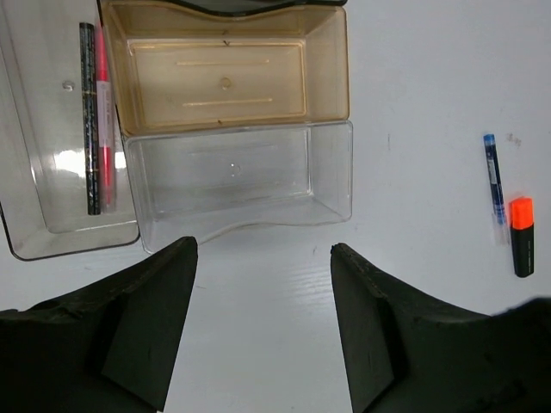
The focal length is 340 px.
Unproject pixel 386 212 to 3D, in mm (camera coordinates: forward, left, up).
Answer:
(361, -119, -3)

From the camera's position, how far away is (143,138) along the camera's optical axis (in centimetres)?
21.3

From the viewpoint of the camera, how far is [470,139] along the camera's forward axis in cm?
37.6

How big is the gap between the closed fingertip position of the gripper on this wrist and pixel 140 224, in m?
0.12

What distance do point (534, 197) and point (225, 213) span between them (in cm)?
39.2

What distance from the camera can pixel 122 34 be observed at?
242mm

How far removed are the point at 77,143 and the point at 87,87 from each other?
0.04 meters

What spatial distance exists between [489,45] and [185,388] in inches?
18.74

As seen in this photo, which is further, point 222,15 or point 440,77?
point 440,77

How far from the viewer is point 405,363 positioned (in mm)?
64

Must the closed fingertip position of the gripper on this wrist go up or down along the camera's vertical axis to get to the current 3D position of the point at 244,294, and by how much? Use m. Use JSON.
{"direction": "down", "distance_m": 0.066}

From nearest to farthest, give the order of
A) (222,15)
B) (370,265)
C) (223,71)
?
(370,265)
(222,15)
(223,71)

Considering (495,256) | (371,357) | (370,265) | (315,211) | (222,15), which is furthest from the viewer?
(495,256)

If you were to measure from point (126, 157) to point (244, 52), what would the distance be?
0.14 m

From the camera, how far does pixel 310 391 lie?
0.38 meters

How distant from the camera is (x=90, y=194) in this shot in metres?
0.27

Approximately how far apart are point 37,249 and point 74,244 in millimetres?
34

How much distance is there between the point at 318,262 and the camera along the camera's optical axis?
347 mm

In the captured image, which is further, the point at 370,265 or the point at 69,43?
the point at 69,43

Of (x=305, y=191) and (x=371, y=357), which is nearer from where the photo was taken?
(x=371, y=357)

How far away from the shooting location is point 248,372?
13.68 inches

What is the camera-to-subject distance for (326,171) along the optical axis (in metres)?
0.30

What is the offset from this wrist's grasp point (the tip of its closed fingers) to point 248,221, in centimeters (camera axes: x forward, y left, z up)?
(16.5, 1.9, 0.6)

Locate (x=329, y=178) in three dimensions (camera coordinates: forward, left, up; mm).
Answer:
(295, -47, 27)

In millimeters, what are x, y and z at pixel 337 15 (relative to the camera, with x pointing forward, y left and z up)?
(241, -44, 140)

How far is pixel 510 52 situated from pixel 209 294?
0.41 meters

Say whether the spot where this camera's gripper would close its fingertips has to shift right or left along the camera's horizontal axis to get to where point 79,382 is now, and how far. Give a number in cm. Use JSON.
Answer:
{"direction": "left", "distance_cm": 3.3}
